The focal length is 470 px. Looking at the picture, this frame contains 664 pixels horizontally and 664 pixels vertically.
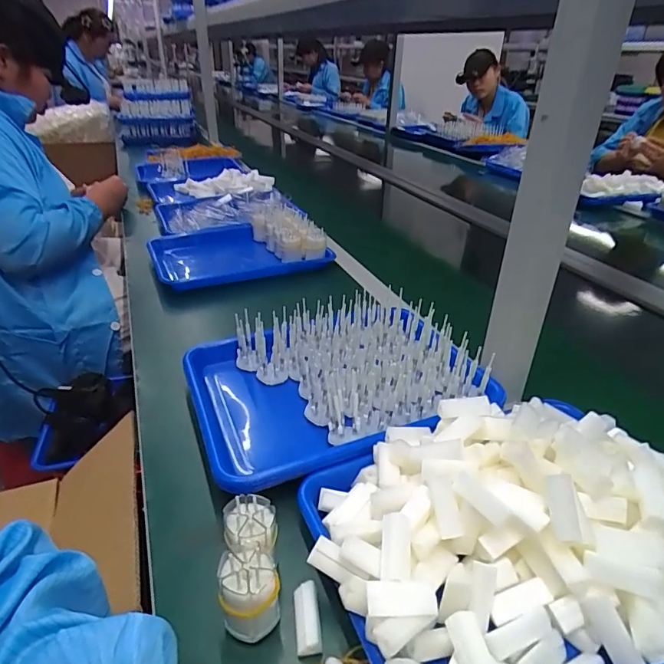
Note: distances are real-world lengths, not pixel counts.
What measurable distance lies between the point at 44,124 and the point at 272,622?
2.62m

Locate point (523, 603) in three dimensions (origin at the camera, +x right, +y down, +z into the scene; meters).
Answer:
(0.136, 0.194, 0.332)

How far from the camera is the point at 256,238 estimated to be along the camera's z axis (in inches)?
40.21

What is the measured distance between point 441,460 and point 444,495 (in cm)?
3.3

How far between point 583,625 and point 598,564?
0.140 feet

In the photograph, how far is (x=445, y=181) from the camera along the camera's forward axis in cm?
213.2

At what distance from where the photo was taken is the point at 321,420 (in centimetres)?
51.3

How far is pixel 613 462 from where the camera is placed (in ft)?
1.23

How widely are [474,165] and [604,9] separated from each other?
1.67 meters

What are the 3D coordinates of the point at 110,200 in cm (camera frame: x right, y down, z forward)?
(-62.3, -37.0, 131.1)

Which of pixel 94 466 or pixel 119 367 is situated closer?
pixel 94 466

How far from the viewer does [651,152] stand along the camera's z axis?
5.017ft

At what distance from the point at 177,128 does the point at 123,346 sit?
1407 mm

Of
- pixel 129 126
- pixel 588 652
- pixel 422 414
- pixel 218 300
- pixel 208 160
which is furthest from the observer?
pixel 129 126

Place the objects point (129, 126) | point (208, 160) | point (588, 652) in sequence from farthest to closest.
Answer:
1. point (129, 126)
2. point (208, 160)
3. point (588, 652)

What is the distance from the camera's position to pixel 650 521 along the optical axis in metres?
0.34

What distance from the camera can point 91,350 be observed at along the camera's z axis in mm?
1085

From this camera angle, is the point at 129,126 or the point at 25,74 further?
the point at 129,126

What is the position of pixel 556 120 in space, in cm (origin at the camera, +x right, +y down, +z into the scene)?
(20.1, -18.9, 41.7)

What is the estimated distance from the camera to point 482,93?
252.2 centimetres

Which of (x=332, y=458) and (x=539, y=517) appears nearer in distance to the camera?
(x=539, y=517)

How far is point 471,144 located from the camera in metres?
1.99

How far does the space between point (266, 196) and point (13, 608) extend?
112.5 centimetres
